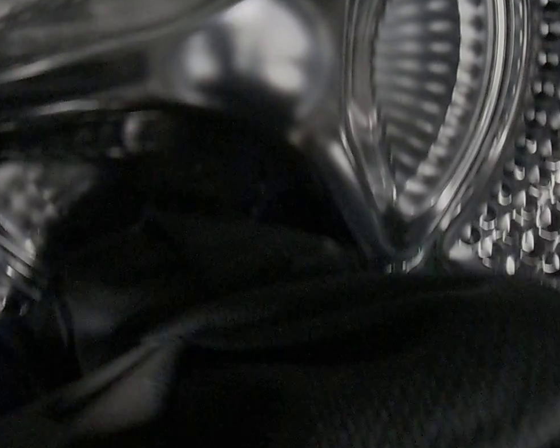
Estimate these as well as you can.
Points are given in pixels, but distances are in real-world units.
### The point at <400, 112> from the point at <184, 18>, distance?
0.157 m

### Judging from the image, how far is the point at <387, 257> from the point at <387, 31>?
0.197 m

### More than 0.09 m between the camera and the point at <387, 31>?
yes

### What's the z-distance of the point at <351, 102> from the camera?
0.168 m

